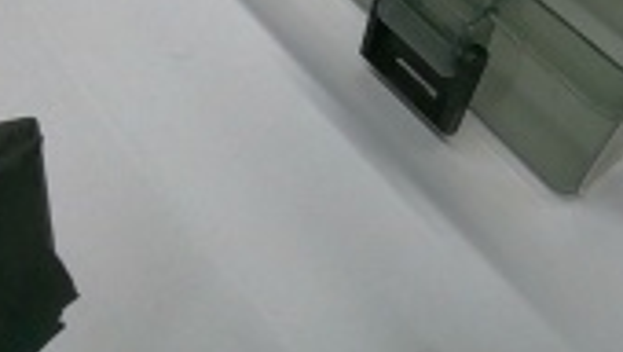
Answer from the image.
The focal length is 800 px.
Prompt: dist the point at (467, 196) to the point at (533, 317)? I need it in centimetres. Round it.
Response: about 3 cm

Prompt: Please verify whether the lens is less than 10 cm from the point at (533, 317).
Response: nope

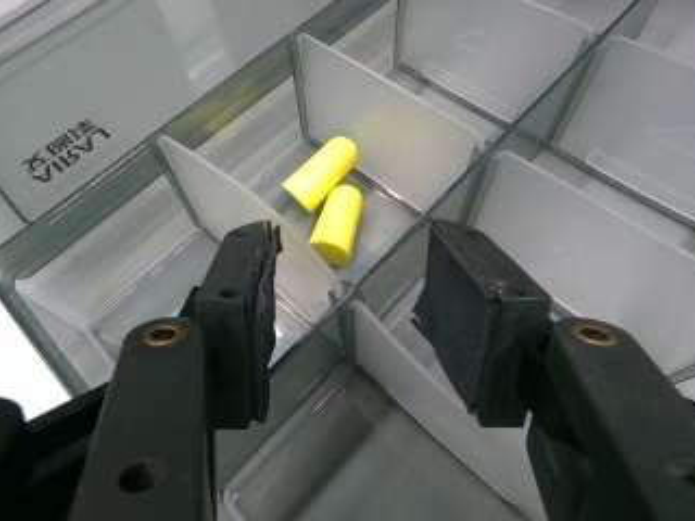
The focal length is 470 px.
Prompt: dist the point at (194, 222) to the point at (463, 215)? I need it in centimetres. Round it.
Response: about 8 cm

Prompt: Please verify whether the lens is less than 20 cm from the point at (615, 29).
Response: yep

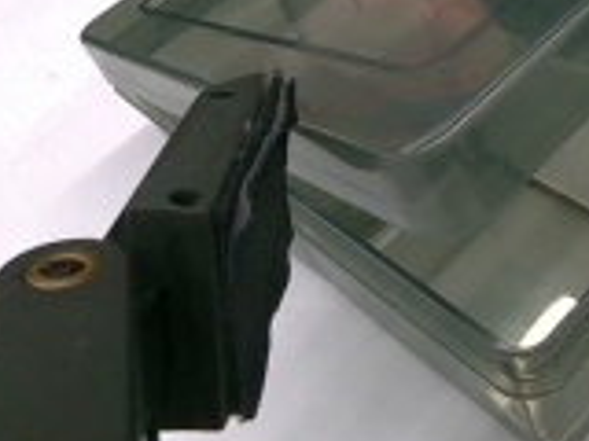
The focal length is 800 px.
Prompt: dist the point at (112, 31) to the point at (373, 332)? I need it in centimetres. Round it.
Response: about 10 cm

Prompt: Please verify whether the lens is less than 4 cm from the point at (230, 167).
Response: nope

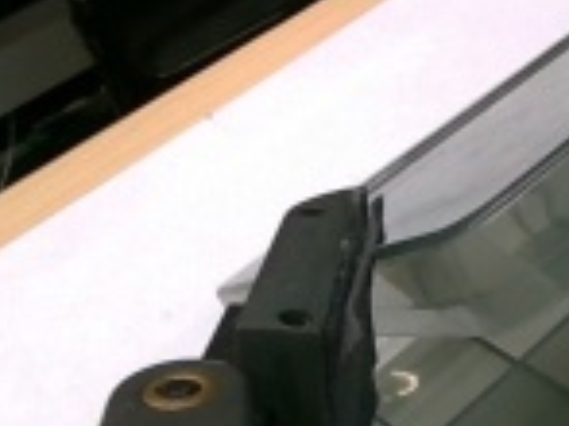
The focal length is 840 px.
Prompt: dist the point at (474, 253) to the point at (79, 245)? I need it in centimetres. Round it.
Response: about 28 cm

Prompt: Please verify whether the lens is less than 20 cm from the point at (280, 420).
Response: yep

